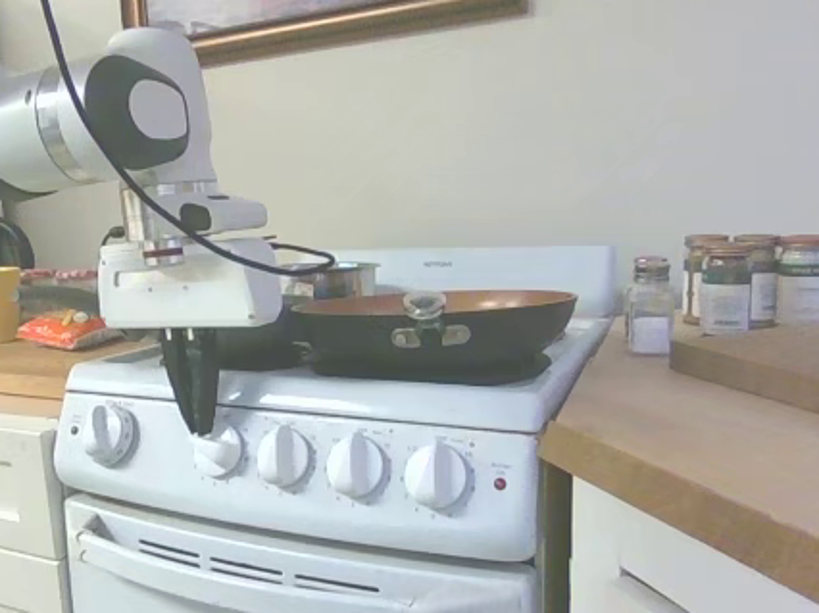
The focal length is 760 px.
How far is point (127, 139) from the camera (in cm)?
55.1
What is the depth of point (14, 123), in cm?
56.5
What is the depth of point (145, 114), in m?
0.56
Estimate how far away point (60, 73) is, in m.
0.56
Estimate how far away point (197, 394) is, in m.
0.68
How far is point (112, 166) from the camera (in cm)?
56.2
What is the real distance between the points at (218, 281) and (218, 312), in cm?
2.6
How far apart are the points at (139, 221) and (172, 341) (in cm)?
11.4
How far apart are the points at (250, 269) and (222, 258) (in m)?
0.03
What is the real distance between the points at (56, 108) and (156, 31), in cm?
12.9
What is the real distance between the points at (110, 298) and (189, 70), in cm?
22.5
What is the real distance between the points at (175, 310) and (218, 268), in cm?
6.4
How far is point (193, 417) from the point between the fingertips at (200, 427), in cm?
1.7
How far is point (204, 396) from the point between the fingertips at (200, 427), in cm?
3.4
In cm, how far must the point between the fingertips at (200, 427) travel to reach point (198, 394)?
3.8
